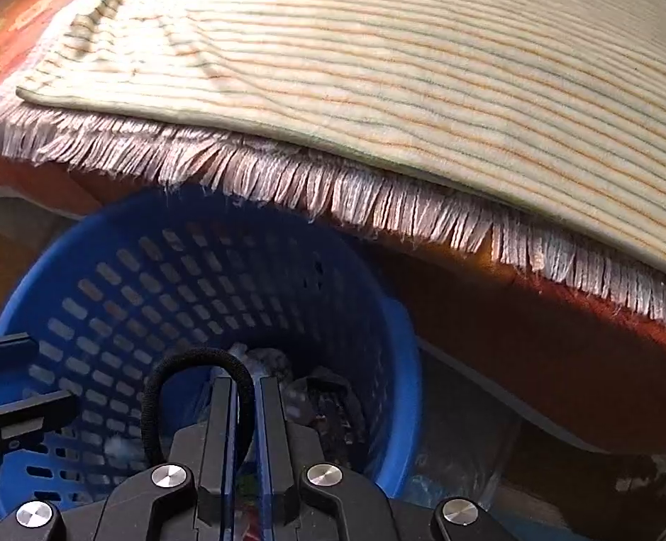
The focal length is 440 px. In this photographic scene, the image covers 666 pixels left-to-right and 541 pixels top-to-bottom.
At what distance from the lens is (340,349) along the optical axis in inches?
14.06

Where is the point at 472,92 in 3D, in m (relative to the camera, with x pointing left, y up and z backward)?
(-0.064, 0.076, -0.174)

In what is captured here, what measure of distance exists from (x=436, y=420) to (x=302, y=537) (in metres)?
0.345

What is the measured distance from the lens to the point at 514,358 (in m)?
0.207

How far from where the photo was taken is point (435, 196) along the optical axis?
6.16 inches

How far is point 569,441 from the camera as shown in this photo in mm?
280

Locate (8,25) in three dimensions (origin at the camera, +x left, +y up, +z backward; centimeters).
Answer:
(36.0, 29.8, -34.5)

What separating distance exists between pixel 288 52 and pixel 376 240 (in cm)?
11.1

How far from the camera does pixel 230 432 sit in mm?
96

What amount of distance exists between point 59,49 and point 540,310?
0.326 meters

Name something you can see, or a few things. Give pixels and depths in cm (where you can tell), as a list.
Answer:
- bed [396,40]: 19.3 cm
- black hair tie [159,381]

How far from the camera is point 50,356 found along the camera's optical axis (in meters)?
0.246

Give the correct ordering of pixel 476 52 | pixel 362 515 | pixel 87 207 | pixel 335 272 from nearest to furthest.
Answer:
1. pixel 362 515
2. pixel 476 52
3. pixel 335 272
4. pixel 87 207

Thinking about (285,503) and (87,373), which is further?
(87,373)

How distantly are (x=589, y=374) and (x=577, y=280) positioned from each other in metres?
0.069

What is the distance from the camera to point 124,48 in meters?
0.228

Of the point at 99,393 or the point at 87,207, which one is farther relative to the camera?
the point at 87,207

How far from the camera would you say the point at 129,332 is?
0.314 meters
